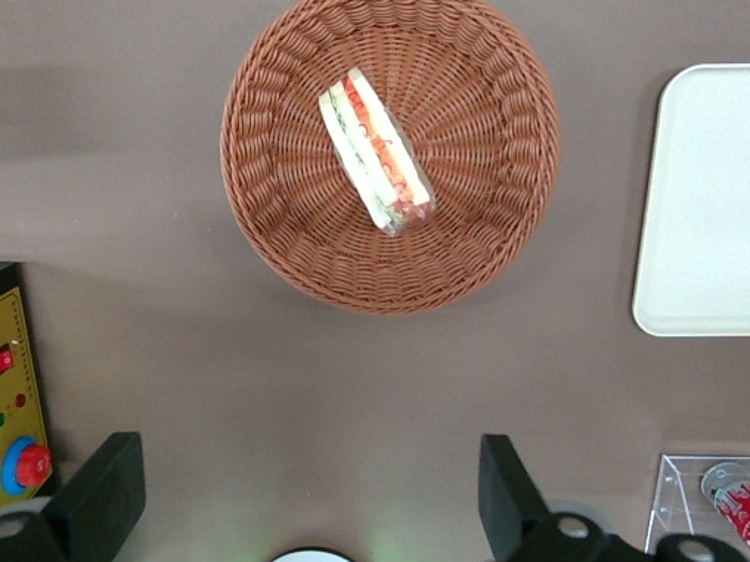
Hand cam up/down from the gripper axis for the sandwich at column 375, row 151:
Up.
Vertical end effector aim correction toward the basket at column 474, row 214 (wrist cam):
Up.
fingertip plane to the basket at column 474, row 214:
0.398 metres.
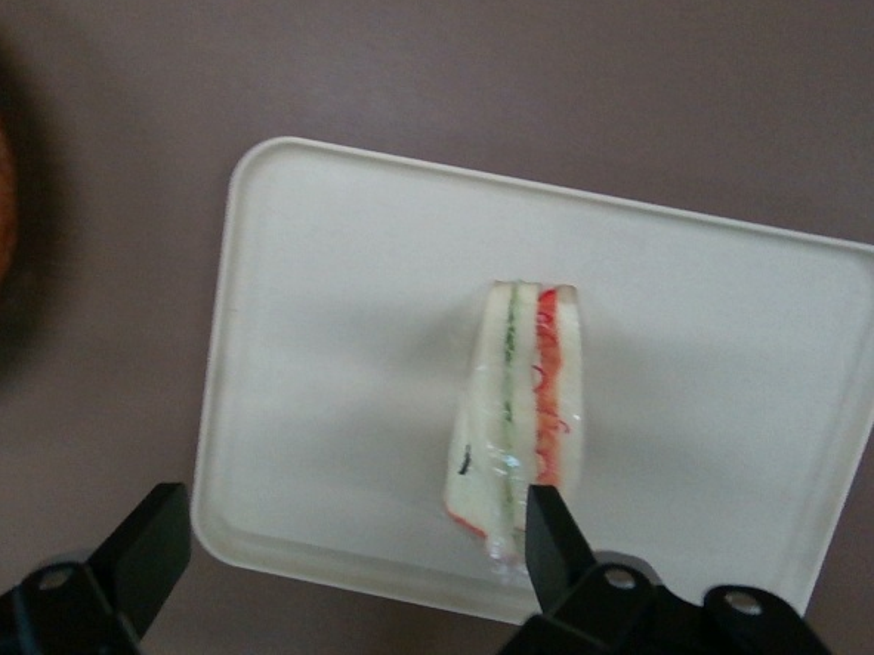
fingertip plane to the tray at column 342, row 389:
0.178 metres.
